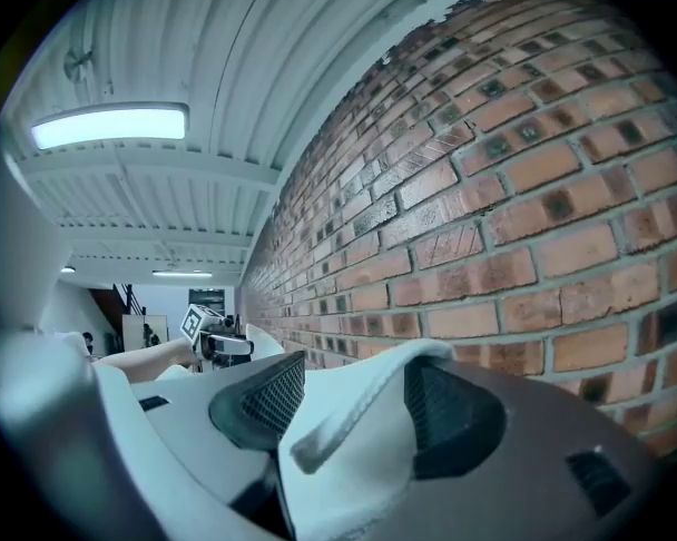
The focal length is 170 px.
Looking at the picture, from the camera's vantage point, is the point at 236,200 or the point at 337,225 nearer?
the point at 337,225

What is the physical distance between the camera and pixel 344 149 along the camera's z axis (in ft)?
1.579

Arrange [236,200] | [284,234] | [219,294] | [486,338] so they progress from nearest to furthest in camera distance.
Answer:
[486,338] < [284,234] < [236,200] < [219,294]

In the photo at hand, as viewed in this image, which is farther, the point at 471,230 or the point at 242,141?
the point at 242,141

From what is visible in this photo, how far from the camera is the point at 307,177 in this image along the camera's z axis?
70.6 centimetres

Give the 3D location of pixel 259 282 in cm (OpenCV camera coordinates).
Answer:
(-74.1, 10.9, 151.2)

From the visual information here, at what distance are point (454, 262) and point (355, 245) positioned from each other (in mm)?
242

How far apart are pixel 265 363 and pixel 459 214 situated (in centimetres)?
30.0

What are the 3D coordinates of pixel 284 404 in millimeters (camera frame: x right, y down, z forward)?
(-32, 78, 80)

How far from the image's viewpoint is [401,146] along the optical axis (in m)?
0.304

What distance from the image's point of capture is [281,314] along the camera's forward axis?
3.009ft

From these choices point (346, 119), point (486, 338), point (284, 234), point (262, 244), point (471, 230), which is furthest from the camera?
point (262, 244)

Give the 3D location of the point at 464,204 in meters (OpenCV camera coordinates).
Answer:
(0.194, -0.104, 0.210)

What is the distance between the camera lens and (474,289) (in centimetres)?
19.7

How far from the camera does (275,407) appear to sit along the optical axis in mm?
73

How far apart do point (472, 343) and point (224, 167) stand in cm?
174.3

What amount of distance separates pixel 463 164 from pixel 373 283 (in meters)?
0.286

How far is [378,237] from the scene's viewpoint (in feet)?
1.175

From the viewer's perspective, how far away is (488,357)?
16.9 centimetres

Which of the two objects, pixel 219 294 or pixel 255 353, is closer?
pixel 255 353

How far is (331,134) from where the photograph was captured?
1.845 ft

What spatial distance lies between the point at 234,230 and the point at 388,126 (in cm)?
262.8

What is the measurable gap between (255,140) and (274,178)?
1.189 feet
